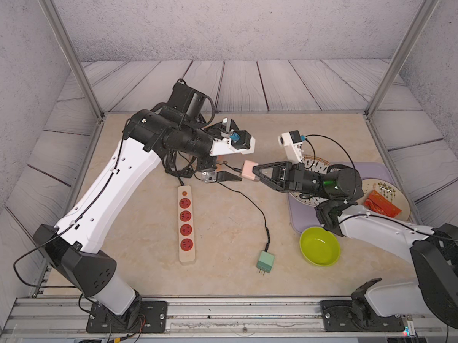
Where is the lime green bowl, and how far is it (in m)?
(320, 247), 0.866 m
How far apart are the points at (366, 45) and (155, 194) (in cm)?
91.7
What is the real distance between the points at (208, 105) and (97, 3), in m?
0.558
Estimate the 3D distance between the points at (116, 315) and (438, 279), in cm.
61.3
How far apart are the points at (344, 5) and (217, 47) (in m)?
0.436
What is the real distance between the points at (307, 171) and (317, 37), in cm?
56.4
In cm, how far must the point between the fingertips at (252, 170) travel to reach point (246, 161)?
2.5
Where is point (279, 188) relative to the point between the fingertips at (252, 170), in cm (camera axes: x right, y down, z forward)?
5.7, 3.8, -1.7
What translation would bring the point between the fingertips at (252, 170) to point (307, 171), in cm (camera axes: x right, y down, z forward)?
12.7, 0.4, 1.0
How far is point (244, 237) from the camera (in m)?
0.891
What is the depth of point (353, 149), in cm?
111.6
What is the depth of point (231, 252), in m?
0.858
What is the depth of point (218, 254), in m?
0.855
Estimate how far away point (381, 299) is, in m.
0.625
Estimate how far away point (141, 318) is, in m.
0.736
